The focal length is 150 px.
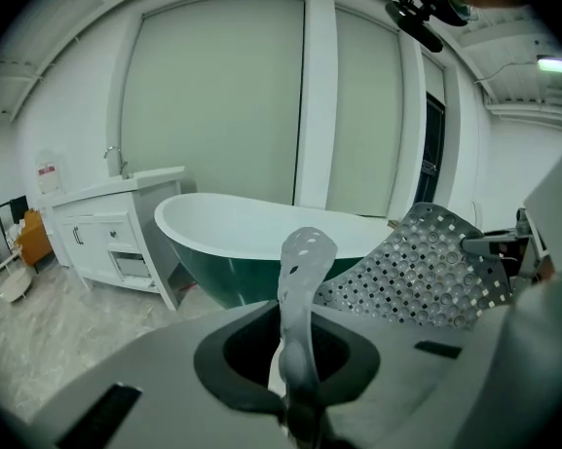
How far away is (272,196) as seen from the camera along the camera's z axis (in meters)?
1.215

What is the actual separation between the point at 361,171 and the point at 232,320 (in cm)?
144.7

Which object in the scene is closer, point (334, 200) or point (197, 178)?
point (197, 178)

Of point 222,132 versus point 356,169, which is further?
point 356,169

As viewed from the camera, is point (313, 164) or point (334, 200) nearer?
point (313, 164)

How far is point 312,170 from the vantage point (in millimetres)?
1020

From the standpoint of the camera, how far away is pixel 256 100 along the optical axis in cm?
92.4

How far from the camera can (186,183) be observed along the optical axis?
1.084 m

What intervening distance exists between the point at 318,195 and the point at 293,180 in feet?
0.798

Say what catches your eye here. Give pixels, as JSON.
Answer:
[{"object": "white cabinet", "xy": [108, 230]}]

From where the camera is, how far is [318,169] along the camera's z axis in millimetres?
1021

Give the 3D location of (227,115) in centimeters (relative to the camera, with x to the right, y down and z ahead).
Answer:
(-40.5, -82.9, 94.1)

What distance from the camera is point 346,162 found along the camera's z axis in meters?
1.144

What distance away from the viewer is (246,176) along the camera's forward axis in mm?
1134

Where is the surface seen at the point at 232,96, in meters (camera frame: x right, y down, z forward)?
(-0.368, -0.970, 0.891)

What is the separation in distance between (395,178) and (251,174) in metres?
1.346

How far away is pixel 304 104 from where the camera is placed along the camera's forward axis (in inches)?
34.23

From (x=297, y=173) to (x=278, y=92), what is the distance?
670 millimetres
